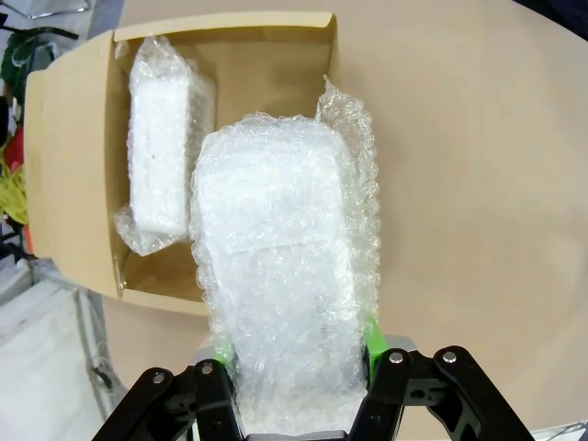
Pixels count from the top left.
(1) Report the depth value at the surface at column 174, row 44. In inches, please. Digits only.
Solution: 10.7
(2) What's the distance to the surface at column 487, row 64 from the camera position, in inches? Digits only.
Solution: 10.9
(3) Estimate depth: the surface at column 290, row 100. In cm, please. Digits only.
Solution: 30.3
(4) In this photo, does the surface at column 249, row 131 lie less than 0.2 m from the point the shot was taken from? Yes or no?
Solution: yes
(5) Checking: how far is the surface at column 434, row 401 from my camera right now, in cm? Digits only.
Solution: 9.7
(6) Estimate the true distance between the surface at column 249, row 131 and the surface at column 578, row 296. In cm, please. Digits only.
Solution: 47.8
